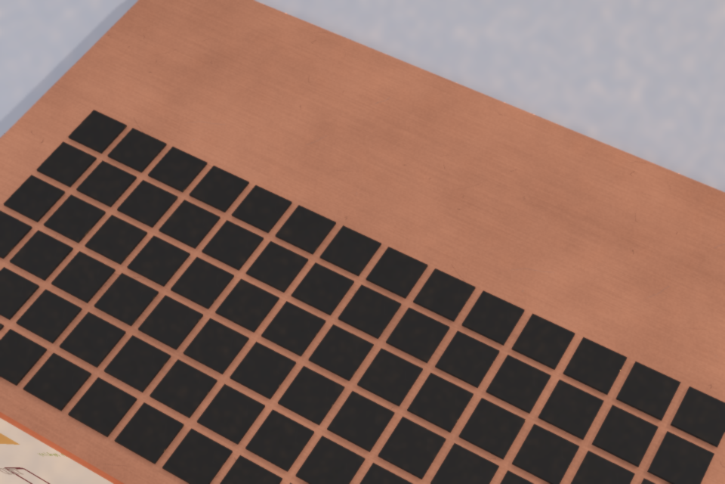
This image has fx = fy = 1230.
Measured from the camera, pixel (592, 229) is 44.5 centimetres away.
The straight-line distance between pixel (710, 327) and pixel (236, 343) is 16.1 centimetres.
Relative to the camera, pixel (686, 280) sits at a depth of 43.1 centimetres.
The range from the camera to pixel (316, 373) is 41.0 centimetres.
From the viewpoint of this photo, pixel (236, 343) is 41.7 centimetres away.
